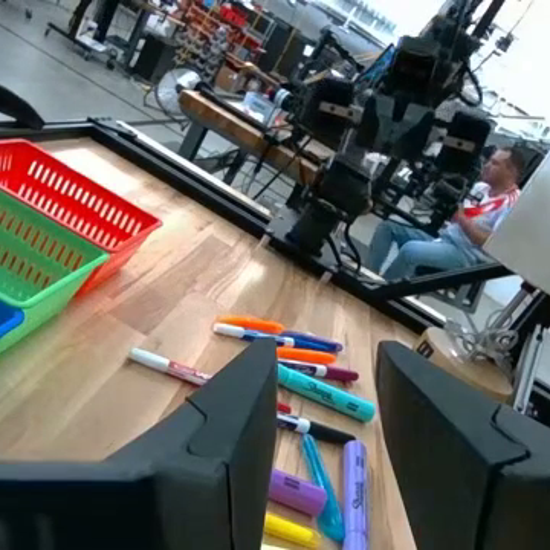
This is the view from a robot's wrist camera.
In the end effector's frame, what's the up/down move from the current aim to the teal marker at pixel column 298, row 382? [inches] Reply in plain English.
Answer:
Estimate: 7.3 in down.
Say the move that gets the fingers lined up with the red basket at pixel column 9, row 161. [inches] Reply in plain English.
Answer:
You'd go 10.5 in left and 0.1 in up.
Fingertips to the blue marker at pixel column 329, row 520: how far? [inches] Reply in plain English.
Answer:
Distance is 10.2 in.
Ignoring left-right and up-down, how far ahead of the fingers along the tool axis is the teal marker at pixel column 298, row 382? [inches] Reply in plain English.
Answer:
11.5 in in the pointing direction.
